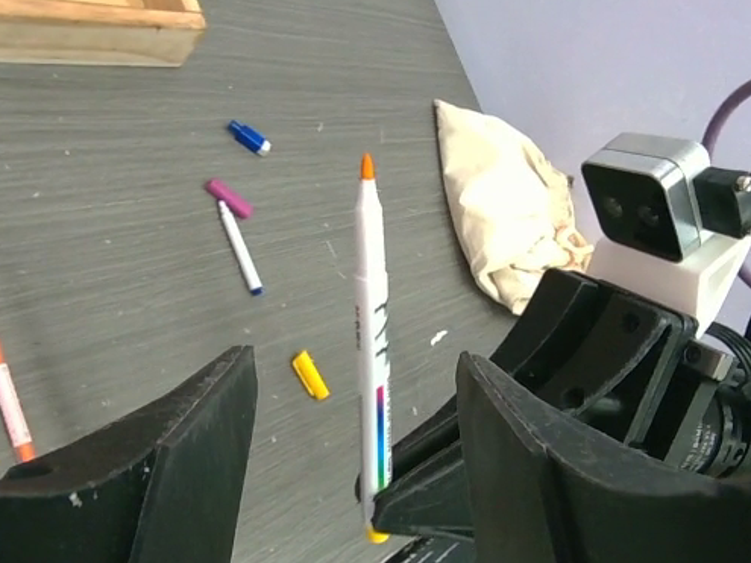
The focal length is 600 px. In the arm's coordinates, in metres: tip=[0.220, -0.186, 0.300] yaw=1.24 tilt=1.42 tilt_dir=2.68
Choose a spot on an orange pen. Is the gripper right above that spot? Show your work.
Orange pen: at (3, 387)
Going straight down, the gripper lands at: (47, 497)
Offset right in the image ≈ -0.038 m
Offset up in the image ≈ 0.056 m
Image right, in the arm's axes = (cos(yaw), sin(yaw)) = (cos(1.24), sin(1.24)) = (0.325, 0.946)
Image up, in the arm's axes = (-sin(yaw), cos(yaw)) = (-0.946, 0.325)
Move = offset right · image right + offset up · image up = -0.038 · (0.325, 0.946) + 0.056 · (-0.946, 0.325) = (-0.065, -0.018) m
Goal = tip + move = (0.220, -0.186) + (-0.065, -0.018) = (0.155, -0.204) m
Distance to move = √((-0.065)² + (-0.018)²) = 0.067 m
Lined up (within 0.02 m)? 0.067 ≥ 0.02, so no
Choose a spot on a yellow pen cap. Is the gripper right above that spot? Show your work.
Yellow pen cap: at (304, 364)
Going straight down, the gripper lands at: (47, 497)
Offset right in the image ≈ 0.166 m
Offset up in the image ≈ 0.120 m
Image right, in the arm's axes = (cos(yaw), sin(yaw)) = (cos(1.24), sin(1.24)) = (0.325, 0.946)
Image up, in the arm's axes = (-sin(yaw), cos(yaw)) = (-0.946, 0.325)
Move = offset right · image right + offset up · image up = 0.166 · (0.325, 0.946) + 0.120 · (-0.946, 0.325) = (-0.060, 0.196) m
Goal = tip + move = (0.220, -0.186) + (-0.060, 0.196) = (0.160, 0.010) m
Distance to move = √((-0.060)² + 0.196²) = 0.205 m
Lined up (within 0.02 m)? 0.205 ≥ 0.02, so no
